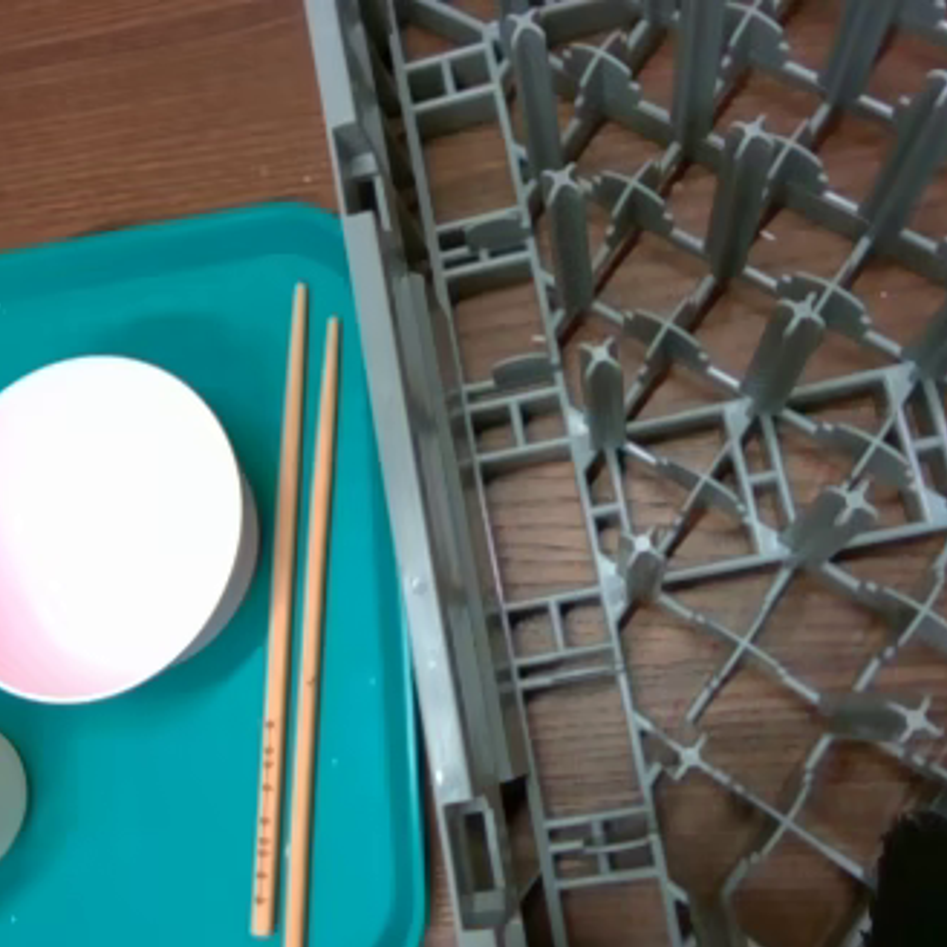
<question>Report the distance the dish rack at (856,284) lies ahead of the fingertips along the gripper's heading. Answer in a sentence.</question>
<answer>To be level with the dish rack at (856,284), the gripper must still advance 26.2cm.</answer>
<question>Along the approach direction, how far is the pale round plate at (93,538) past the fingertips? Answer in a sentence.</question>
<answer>The forward distance from the fingertips along the tool axis to the pale round plate at (93,538) is 25.0cm.</answer>
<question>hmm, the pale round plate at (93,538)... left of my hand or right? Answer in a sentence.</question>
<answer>In this image, the pale round plate at (93,538) sits on the gripper's left.</answer>
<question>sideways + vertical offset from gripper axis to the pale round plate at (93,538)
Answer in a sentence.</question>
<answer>It's 13.0cm to the left and 8.6cm down in the gripper's frame.</answer>
